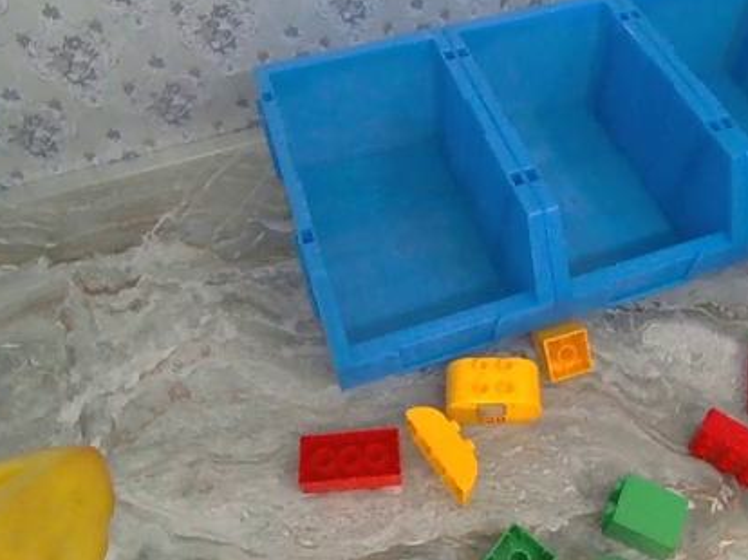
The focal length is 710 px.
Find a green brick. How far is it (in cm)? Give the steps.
Pixel: (645, 513)
Endpoints: (609, 501), (682, 532)
Span in pixels = sqrt((682 - 609)**2 + (532 - 501)**2) = 79 px
Physical span ~ 4.4 cm
Distance from the camera = focal length * physical span / span in pixels = 710 * 4.4 / 79 = 39.5 cm
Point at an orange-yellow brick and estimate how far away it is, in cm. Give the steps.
Pixel: (564, 345)
Endpoints: (556, 325), (573, 376)
Span in pixels = sqrt((573 - 556)**2 + (376 - 325)**2) = 54 px
Physical span ~ 3.9 cm
Distance from the camera = focal length * physical span / span in pixels = 710 * 3.9 / 54 = 51.3 cm
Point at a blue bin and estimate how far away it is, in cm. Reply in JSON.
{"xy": [508, 174], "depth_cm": 47.4}
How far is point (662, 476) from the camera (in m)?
0.461
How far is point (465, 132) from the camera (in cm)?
54.3
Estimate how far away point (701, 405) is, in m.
0.492
